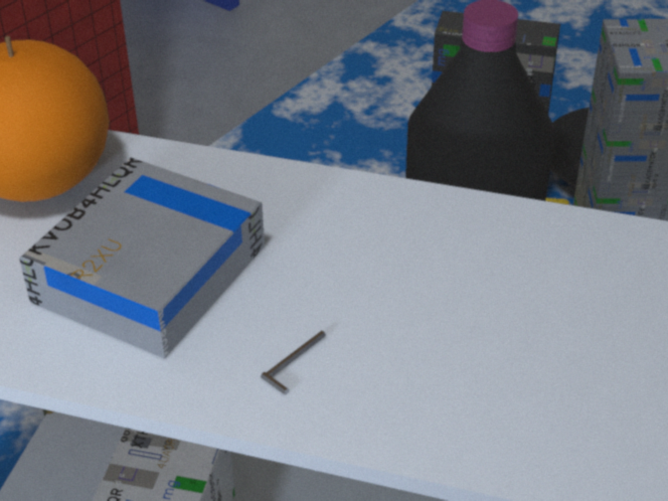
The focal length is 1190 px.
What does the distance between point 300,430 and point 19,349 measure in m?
0.136

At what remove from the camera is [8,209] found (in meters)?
0.605

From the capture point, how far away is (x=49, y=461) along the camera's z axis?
2.654 feet

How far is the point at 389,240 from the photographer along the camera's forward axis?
1.916 feet

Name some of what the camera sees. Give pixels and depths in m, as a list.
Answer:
- box [648,117]: 0.831 m
- hex key [287,361]: 0.519 m

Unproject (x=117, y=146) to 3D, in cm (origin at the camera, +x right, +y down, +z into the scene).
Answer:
(-11.8, -5.7, 64.5)

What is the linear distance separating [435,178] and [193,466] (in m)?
0.226

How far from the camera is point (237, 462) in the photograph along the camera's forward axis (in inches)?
31.80

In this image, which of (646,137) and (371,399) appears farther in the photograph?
(646,137)

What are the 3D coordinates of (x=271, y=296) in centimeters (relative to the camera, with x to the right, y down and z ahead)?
(-2.9, 2.2, 55.4)

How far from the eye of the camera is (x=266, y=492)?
2.588 ft

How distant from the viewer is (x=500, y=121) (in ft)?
2.220

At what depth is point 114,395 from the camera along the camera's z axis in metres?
0.509

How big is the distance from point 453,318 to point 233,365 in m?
0.103

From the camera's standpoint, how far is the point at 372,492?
0.788 m

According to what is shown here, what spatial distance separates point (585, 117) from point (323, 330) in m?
0.626
